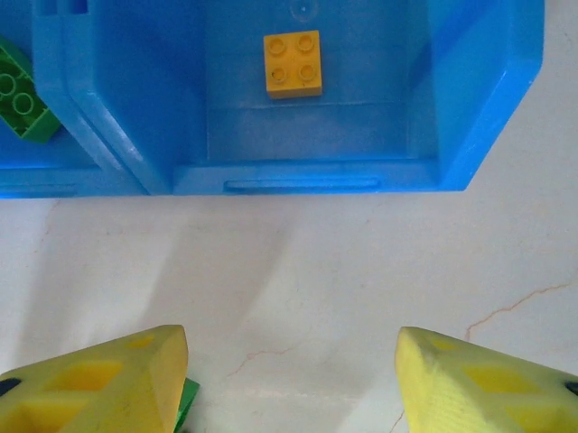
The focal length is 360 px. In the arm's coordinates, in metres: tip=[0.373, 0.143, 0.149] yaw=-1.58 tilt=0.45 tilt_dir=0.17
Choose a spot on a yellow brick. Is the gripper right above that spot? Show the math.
Yellow brick: at (292, 53)
Going straight down, the gripper lands at: (309, 263)
Offset right in the picture ≈ -0.009 m
Offset up in the picture ≈ 0.123 m
Picture right, in the arm's axes = (cos(yaw), sin(yaw)) = (cos(-1.58), sin(-1.58)) = (-0.009, -1.000)
Picture up, in the arm's axes = (-sin(yaw), cos(yaw)) = (1.000, -0.009)
Move = offset right * picture right + offset up * picture up = -0.009 * (-0.009, -1.000) + 0.123 * (1.000, -0.009) = (0.123, 0.008) m
Target = tip + move = (0.373, 0.143) + (0.123, 0.008) = (0.496, 0.151) m
Length of the move = sqrt(0.123^2 + 0.008^2) = 0.123 m
Lined up (within 0.02 m)? 0.123 >= 0.02, so no
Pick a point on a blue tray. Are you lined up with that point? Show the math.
Blue tray: at (153, 83)
Going straight down, the gripper lands at: (309, 263)
Offset right in the picture ≈ -0.067 m
Offset up in the picture ≈ 0.091 m
Picture right, in the arm's axes = (cos(yaw), sin(yaw)) = (cos(-1.58), sin(-1.58)) = (-0.009, -1.000)
Picture up, in the arm's axes = (-sin(yaw), cos(yaw)) = (1.000, -0.009)
Move = offset right * picture right + offset up * picture up = -0.067 * (-0.009, -1.000) + 0.091 * (1.000, -0.009) = (0.092, 0.066) m
Target = tip + move = (0.373, 0.143) + (0.092, 0.066) = (0.465, 0.209) m
Length of the move = sqrt(0.092^2 + 0.066^2) = 0.113 m
Lined up (within 0.02 m)? 0.113 >= 0.02, so no
